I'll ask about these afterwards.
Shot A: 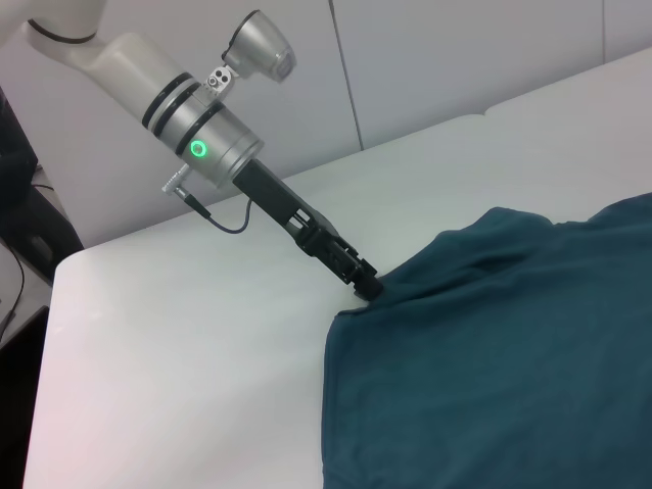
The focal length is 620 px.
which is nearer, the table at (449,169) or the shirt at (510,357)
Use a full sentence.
Depth-wise, of the table at (449,169) and the shirt at (510,357), the nearer is the shirt.
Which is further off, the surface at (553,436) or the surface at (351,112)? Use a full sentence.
Between the surface at (553,436) and the surface at (351,112), the greater distance from the camera belongs to the surface at (351,112).
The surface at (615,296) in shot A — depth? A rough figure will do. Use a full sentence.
The camera sees the surface at (615,296) in shot A at a depth of 18 inches.
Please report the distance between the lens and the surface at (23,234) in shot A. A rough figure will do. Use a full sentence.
The range from the camera to the surface at (23,234) in shot A is 65 inches.
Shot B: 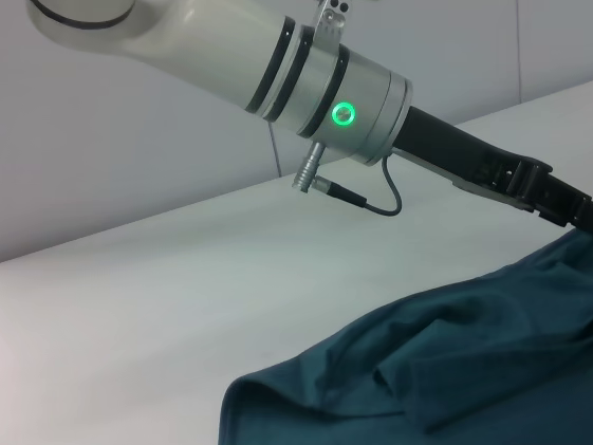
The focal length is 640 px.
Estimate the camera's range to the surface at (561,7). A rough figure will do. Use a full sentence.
Relative to the camera, the surface at (561,7) sits at a depth of 34 inches.
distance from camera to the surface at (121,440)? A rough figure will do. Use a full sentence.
From where the picture was taken, the surface at (121,440) is about 17 inches away.
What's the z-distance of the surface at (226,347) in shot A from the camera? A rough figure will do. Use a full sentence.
The distance from the camera to the surface at (226,347) in shot A is 21 inches.
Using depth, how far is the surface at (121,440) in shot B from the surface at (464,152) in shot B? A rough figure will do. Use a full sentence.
The distance of the surface at (121,440) in shot B from the surface at (464,152) in shot B is about 12 inches.
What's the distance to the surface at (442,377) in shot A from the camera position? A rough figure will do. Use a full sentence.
Relative to the camera, the surface at (442,377) in shot A sits at a depth of 17 inches.
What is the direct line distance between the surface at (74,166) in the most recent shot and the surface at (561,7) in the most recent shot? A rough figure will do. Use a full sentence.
The estimated distance from the surface at (561,7) in the most recent shot to the surface at (74,166) in the most recent shot is 26 inches.
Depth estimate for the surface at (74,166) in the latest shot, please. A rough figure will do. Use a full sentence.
Along the camera's viewing axis, the surface at (74,166) in the latest shot is 30 inches out.
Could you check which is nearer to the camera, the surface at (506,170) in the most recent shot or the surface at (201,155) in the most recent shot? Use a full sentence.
Of the surface at (201,155) in the most recent shot and the surface at (506,170) in the most recent shot, the one nearer the lens is the surface at (506,170) in the most recent shot.
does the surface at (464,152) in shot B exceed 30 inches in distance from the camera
Nope.
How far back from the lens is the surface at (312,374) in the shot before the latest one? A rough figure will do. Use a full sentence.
The z-distance from the camera to the surface at (312,374) in the shot before the latest one is 19 inches.
